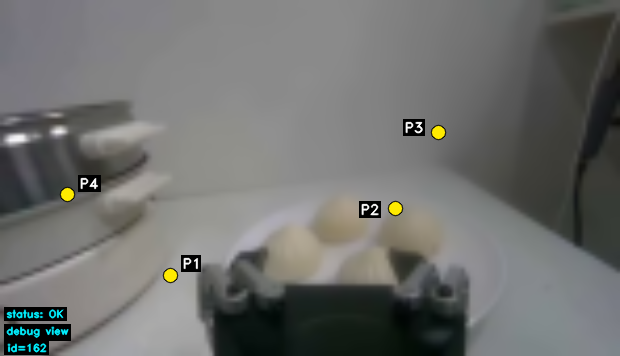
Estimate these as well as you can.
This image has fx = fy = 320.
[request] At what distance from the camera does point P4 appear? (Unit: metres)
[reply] 0.295 meters.
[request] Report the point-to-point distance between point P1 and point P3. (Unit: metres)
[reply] 0.623 meters.
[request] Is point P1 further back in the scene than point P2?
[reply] No.
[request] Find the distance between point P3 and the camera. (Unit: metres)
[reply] 0.738 meters.
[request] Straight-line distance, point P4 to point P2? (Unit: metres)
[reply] 0.433 meters.
